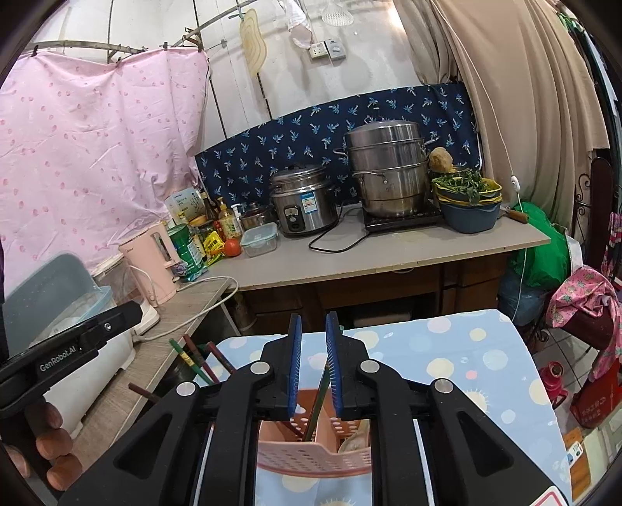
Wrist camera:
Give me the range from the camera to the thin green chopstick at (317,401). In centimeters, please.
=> about 20.1 centimeters
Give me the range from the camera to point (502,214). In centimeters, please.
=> about 69.4 centimeters
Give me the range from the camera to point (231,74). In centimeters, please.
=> about 97.5 centimeters
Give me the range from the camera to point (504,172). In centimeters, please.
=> about 76.2 centimeters
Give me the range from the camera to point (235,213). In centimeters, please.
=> about 117.3 centimeters
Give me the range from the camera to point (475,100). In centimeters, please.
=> about 67.5 centimeters
